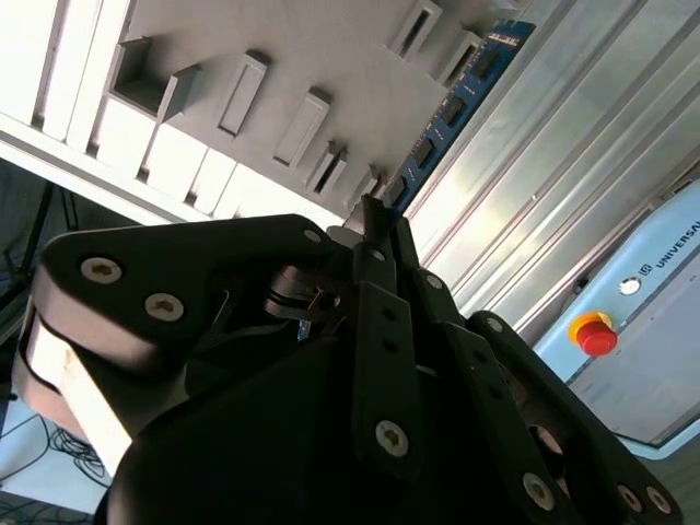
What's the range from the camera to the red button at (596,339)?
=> 35 centimetres
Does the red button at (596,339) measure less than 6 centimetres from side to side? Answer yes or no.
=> Yes
